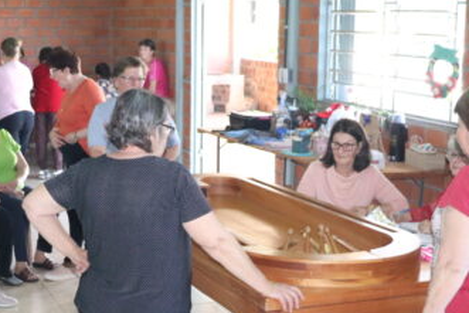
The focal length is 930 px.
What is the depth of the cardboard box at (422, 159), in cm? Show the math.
Edge pixels: (405, 158), (444, 161)
True size ≈ 21.8 cm
Apparent size = √((444 - 405)² + (161 - 158)²) = 39 px
Distance = focal length × true size / apparent size = 930 × 21.8 / 39 = 519.8 cm
